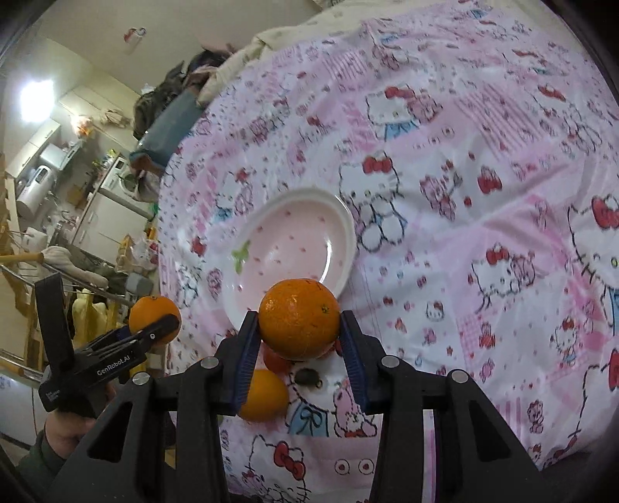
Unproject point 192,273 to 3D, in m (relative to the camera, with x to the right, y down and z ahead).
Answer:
(-0.192, 0.028, 0.396)

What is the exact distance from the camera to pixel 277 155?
15.04 inches

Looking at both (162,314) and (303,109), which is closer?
(162,314)

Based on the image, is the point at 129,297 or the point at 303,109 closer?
the point at 303,109

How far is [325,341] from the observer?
108 mm

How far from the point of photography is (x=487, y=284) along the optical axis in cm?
15.5

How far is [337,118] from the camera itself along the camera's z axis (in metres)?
0.36

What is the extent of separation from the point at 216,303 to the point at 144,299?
13.5 centimetres

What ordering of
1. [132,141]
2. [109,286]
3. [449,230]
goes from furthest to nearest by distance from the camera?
[132,141]
[109,286]
[449,230]

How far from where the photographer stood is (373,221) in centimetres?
24.9

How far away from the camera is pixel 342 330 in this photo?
10.8 cm

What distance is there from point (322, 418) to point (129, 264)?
7.180 feet

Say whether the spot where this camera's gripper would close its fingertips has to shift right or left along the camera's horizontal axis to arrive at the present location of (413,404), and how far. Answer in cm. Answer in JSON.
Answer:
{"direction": "right", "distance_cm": 3.3}

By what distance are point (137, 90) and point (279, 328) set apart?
1.96m

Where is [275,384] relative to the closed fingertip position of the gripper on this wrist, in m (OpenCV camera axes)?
(-0.025, 0.089, 0.084)

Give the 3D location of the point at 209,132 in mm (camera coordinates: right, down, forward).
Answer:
(-244, -341, 551)

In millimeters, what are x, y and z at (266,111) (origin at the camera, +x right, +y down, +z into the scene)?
(-75, -329, 463)

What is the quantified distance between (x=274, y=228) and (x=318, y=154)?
13.4 centimetres

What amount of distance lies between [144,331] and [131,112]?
3537 mm

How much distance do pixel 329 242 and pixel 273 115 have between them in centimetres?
34.6

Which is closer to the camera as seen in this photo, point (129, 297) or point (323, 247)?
point (323, 247)

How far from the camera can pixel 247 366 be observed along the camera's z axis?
8.4 cm

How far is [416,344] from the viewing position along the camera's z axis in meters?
0.17

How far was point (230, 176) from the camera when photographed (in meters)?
0.46

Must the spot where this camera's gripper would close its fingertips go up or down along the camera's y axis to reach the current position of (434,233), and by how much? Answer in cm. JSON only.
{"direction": "up", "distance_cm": 6.1}

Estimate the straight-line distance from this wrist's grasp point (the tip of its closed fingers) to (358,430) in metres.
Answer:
0.12

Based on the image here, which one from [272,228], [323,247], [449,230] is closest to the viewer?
[449,230]
